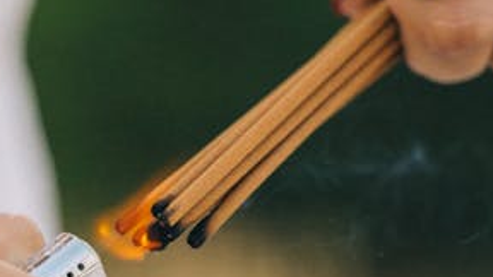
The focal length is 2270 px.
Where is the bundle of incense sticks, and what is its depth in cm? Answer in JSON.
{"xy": [261, 137], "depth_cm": 49.0}
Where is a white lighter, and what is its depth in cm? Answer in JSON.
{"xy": [47, 267], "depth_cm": 46.1}
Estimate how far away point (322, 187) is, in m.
0.637
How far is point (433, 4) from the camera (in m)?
0.513
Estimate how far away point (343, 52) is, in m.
0.512
